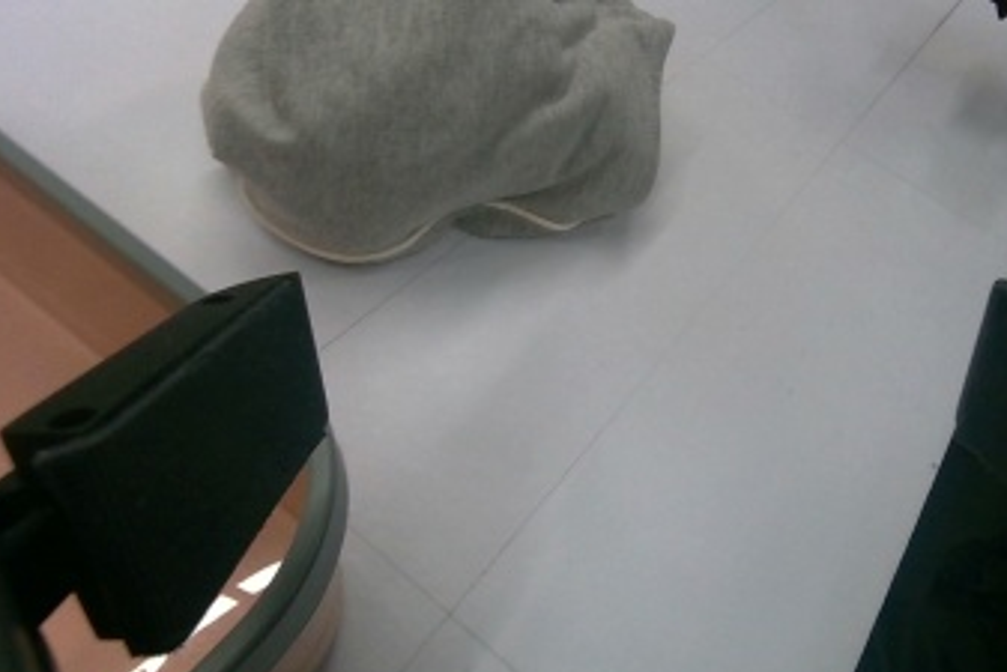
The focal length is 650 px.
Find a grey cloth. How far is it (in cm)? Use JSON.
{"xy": [404, 112], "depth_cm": 19.3}
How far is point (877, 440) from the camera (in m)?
0.248
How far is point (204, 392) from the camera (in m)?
0.067
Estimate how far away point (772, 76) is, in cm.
37.0
